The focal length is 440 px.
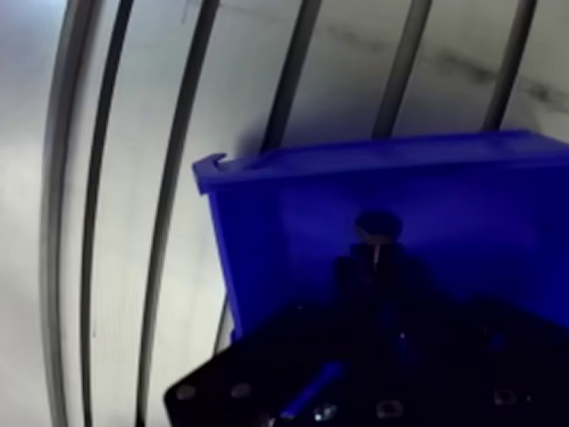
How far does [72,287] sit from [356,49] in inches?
9.11

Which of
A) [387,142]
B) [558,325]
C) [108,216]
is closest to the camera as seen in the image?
[558,325]

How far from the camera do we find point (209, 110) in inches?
8.45

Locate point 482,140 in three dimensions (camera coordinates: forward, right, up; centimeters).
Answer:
(16.7, 8.2, 3.1)

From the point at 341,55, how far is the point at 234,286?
11.9 cm

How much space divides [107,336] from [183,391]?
0.688 ft

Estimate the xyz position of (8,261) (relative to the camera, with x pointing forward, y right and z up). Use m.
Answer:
(0.261, -0.195, -0.033)

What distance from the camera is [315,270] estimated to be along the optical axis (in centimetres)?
22.7

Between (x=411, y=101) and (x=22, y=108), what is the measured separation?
0.221 metres

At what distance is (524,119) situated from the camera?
0.184 m

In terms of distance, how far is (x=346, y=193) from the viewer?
0.207 metres

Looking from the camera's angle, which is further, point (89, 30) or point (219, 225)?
point (89, 30)

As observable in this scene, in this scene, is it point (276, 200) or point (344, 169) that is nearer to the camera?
point (344, 169)

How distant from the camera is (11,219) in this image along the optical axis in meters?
0.249

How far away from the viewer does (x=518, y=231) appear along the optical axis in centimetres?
19.1

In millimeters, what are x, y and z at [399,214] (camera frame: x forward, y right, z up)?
(203, 55, 0)

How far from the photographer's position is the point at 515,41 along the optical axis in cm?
17.9

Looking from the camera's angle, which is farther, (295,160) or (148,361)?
(148,361)

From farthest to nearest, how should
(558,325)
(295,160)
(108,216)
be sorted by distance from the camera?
1. (108,216)
2. (295,160)
3. (558,325)

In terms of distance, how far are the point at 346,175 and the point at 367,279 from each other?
37 millimetres

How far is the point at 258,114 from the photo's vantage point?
0.210 m

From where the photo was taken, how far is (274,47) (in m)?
0.199

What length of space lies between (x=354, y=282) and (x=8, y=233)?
23.7cm
